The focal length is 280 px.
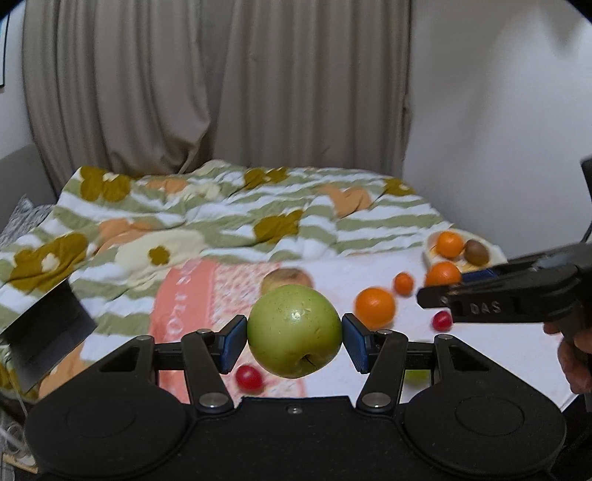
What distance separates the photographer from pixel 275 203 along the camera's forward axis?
104.4 cm

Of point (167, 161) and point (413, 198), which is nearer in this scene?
point (413, 198)

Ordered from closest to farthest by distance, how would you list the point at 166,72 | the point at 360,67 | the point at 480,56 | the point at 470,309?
the point at 470,309
the point at 480,56
the point at 166,72
the point at 360,67

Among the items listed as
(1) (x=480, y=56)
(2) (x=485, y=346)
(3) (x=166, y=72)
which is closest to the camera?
(2) (x=485, y=346)

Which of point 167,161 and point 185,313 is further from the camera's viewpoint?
point 167,161

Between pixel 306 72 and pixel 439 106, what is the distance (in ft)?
2.318

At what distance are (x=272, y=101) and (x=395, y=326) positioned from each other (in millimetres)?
1346

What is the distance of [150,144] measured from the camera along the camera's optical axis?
1.186 metres

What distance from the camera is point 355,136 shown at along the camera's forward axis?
5.036 ft

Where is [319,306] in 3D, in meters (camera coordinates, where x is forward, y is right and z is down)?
(0.136, 0.012, 0.024)

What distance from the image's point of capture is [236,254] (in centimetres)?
79.8

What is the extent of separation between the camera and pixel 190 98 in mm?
1106

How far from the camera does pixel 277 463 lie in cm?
4.2

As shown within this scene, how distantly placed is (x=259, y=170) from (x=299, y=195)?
0.323m

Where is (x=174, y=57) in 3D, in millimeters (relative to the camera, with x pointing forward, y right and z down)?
(953, -570, -944)

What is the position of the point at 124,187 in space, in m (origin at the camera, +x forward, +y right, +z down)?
(0.915, -0.674, -0.275)

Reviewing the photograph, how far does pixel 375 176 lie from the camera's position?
4.504 feet

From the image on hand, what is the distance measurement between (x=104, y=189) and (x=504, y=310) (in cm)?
119.7

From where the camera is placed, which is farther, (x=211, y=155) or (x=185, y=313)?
(x=211, y=155)

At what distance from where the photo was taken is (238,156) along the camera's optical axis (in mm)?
1459

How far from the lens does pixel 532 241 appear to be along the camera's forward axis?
2.392 feet

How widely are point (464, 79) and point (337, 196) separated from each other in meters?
0.831

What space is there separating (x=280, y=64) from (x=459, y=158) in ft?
3.288
